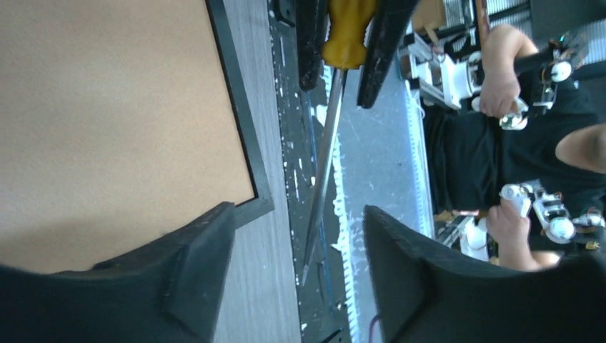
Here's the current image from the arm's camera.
> What's the lateral misalignment of the screwdriver relative to the jaws?
right: 2 centimeters
> how far from the metal shaft are the gripper tips right now
7 centimeters
> gripper pushed 4 centimeters where it points... still short of the screwdriver? Answer yes or no.
no
